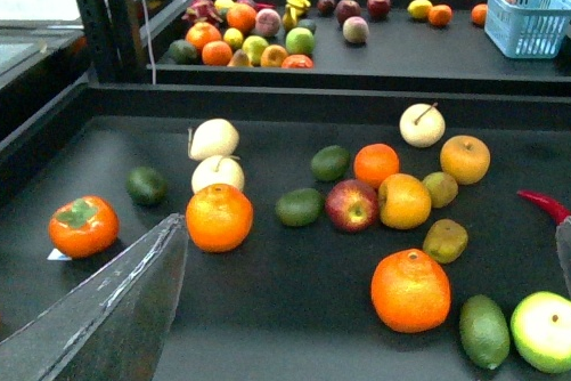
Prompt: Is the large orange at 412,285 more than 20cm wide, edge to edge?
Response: No

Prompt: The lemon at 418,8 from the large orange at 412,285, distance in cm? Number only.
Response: 122.0

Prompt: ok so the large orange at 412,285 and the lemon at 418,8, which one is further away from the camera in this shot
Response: lemon

